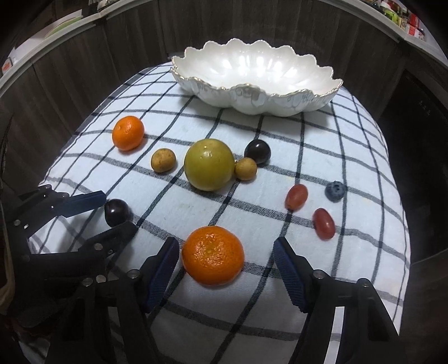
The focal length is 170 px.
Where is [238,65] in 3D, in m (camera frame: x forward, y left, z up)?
(0.299, -0.027, 0.275)

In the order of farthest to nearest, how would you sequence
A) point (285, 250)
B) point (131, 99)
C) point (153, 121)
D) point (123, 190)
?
1. point (131, 99)
2. point (153, 121)
3. point (123, 190)
4. point (285, 250)

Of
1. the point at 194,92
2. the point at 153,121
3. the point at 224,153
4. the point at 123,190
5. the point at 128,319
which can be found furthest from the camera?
the point at 153,121

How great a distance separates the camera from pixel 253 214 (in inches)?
6.05

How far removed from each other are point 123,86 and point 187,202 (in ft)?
1.15

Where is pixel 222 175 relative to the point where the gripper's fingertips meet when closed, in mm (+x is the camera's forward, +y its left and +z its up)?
(15, 5, 51)

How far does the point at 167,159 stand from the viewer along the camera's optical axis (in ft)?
0.54

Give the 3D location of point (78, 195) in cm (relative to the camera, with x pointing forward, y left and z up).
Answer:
(12.3, 14.4, -0.3)

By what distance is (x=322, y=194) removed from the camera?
0.16 m

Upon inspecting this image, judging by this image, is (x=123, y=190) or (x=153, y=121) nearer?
(x=123, y=190)

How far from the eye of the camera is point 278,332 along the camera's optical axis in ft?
0.32

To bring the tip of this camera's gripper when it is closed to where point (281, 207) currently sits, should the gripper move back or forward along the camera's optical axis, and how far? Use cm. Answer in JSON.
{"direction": "forward", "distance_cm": 2.7}

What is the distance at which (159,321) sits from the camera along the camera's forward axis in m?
0.10

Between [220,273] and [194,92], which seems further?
[194,92]

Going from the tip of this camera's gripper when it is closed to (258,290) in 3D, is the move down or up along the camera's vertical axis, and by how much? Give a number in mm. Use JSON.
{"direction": "down", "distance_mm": 40}

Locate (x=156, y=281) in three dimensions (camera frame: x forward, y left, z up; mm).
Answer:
(73, 35, -44)

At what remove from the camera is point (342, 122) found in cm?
22.6

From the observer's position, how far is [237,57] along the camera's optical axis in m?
0.29

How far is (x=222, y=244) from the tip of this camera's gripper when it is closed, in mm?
21

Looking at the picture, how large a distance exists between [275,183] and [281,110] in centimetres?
9.3

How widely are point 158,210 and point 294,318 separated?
0.15m

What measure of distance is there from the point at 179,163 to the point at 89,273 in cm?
14.1

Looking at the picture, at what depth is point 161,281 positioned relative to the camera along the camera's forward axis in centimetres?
7.8

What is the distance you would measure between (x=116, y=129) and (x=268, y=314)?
9.86 inches

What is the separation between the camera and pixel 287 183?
170 mm

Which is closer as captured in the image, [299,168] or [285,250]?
[285,250]

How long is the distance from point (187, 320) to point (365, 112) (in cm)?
45.5
